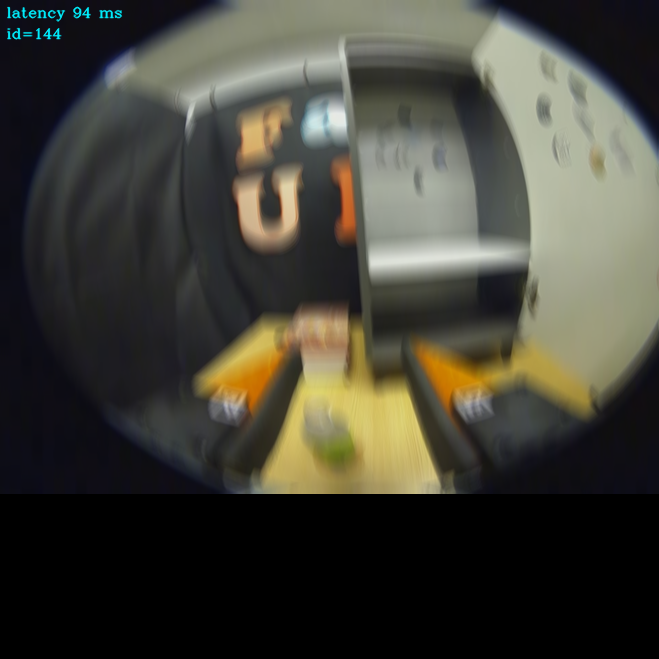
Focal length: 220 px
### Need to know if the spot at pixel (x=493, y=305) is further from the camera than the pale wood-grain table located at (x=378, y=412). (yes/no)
yes

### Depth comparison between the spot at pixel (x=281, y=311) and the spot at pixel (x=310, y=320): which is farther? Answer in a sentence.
For the spot at pixel (x=281, y=311) versus the spot at pixel (x=310, y=320), the deeper object is the spot at pixel (x=281, y=311).

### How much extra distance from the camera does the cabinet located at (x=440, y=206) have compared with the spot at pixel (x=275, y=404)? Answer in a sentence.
The depth gap between the spot at pixel (x=275, y=404) and the farther cabinet located at (x=440, y=206) is 50.3 centimetres.

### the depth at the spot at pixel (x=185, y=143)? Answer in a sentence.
The distance between the lens and the spot at pixel (x=185, y=143) is 81.2 centimetres.

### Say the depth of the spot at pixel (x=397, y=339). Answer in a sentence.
The camera is separated from the spot at pixel (x=397, y=339) by 41.0 centimetres.

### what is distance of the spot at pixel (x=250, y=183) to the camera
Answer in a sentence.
The spot at pixel (x=250, y=183) has a depth from the camera of 80.6 centimetres.

